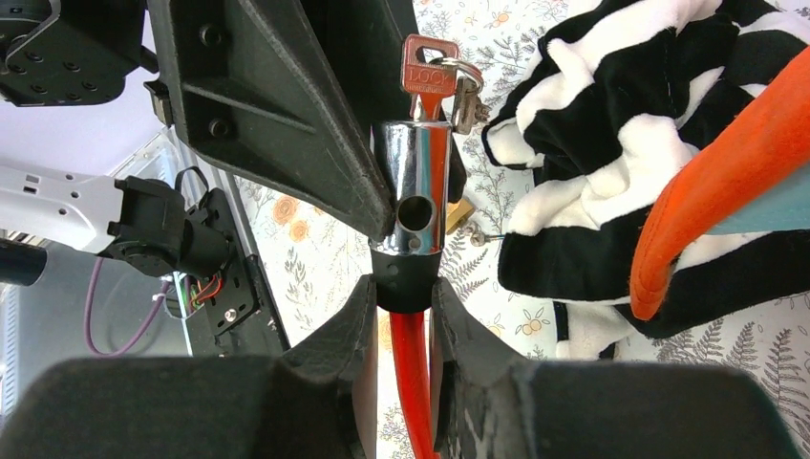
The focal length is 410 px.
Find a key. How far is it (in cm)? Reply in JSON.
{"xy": [429, 78], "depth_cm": 11.9}
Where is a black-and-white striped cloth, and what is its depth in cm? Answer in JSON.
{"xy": [648, 71], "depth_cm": 27.2}
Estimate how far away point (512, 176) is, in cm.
40.2
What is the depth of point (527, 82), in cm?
38.6
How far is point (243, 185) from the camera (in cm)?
55.9
